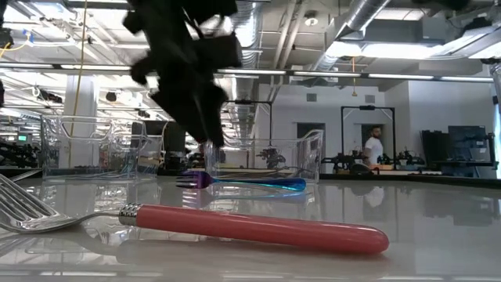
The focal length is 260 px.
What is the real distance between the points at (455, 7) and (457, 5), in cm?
0.3
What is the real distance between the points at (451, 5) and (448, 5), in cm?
0.3
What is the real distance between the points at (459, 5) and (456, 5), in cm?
0.3
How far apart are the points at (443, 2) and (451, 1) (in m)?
0.008
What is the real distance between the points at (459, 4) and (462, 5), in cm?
0.4
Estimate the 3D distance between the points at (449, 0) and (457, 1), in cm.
0.8
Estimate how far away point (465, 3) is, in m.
0.293
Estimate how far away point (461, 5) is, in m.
0.298
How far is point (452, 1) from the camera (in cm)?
30.5
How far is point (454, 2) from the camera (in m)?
0.303
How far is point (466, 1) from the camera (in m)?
0.292
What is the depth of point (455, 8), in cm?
30.6
